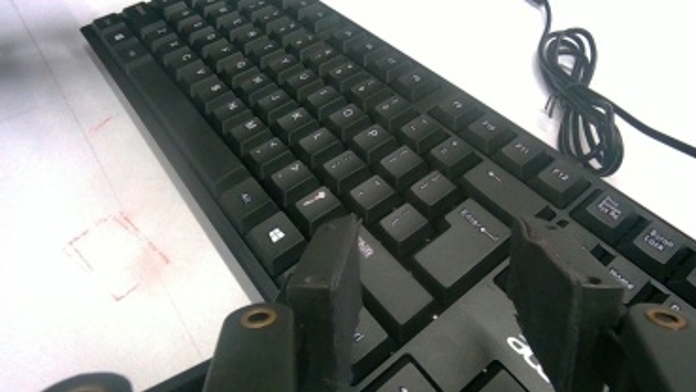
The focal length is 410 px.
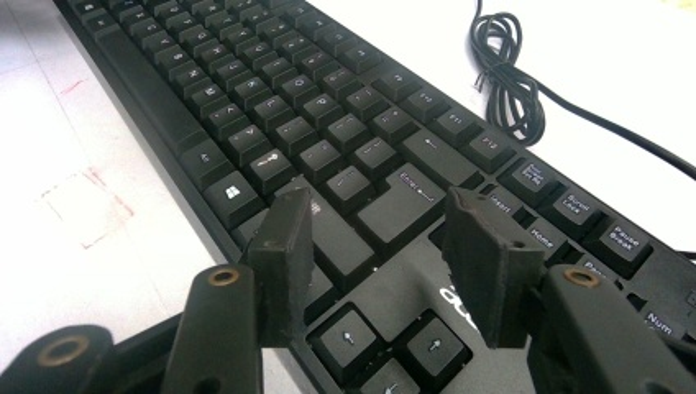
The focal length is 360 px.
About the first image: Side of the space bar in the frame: left.
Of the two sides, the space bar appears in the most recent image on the left.
